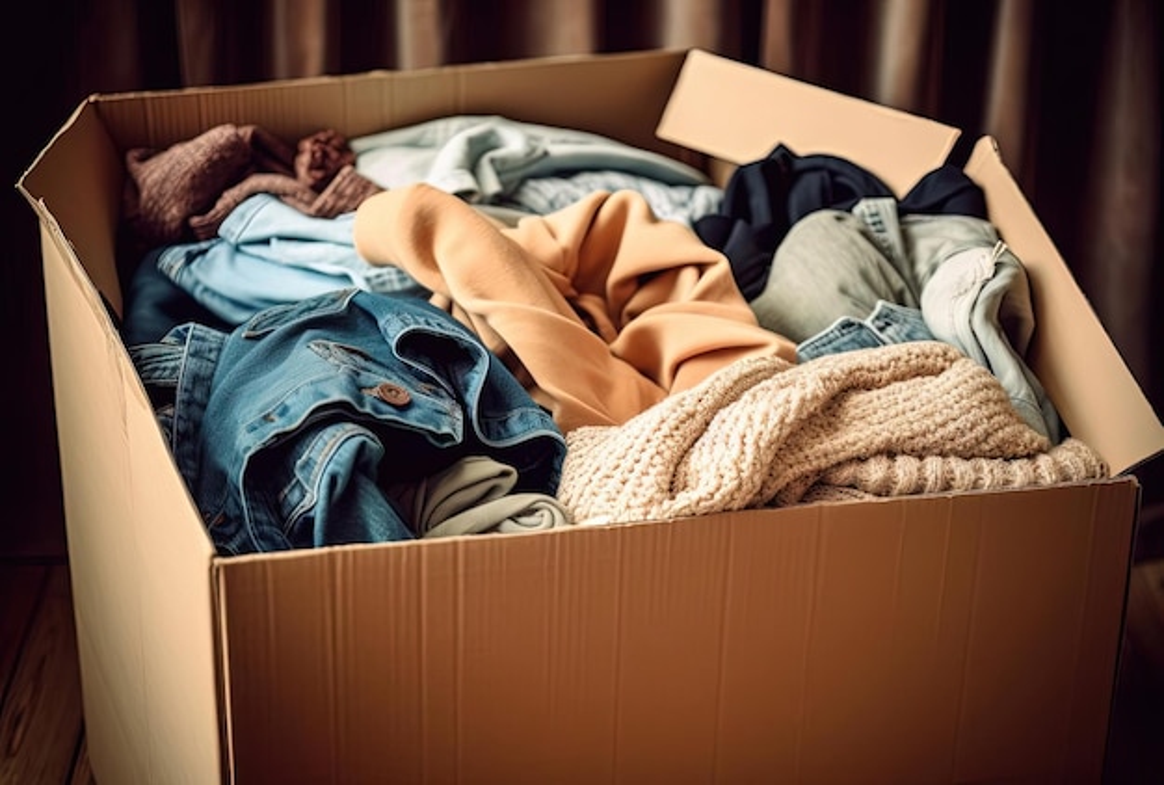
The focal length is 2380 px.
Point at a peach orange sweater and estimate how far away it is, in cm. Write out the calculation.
Location: (573, 296)
Opposite edges: (354, 226), (793, 359)
Span in pixels = √((793 − 354)² + (359 − 226)²) = 459 px
Real span ≈ 31.2 cm
Depth = focal length × real span ÷ span in pixels = 2380 × 31.2 ÷ 459 = 161.8 cm
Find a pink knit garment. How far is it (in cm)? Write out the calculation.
Location: (815, 439)
Opposite edges: (566, 462), (1083, 443)
Span in pixels = √((1083 − 566)² + (462 − 443)²) = 517 px
Real span ≈ 30.8 cm
Depth = focal length × real span ÷ span in pixels = 2380 × 30.8 ÷ 517 = 141.8 cm
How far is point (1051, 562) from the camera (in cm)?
140.5
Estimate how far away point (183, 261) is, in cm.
175.9
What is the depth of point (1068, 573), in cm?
141.4
